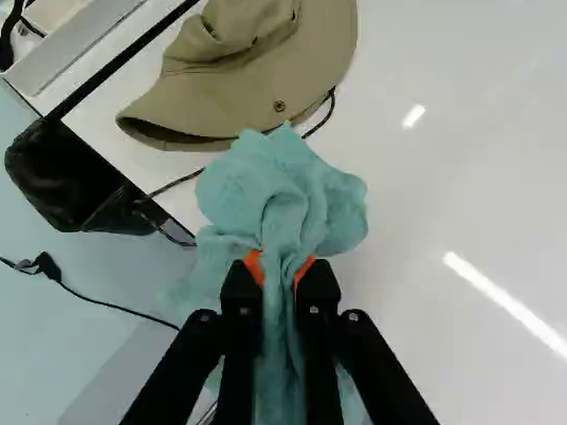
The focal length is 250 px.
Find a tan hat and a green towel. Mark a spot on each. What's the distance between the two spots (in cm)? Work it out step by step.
Tan hat: at (247, 82), depth ≈ 26.7 cm
Green towel: at (284, 195), depth ≈ 14.9 cm
Difference in the image plane ≈ 13.1 cm
Depth difference = 26.7 - 14.9 = 11.8 cm
Straight-line distance = √(difference in the image plane² + depth difference²) = √(13.1² + 11.8²) = 17.6 cm
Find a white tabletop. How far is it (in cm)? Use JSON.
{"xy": [438, 135], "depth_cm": 28.1}
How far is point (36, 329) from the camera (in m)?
0.94
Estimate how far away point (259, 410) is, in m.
0.11
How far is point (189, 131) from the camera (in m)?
0.24
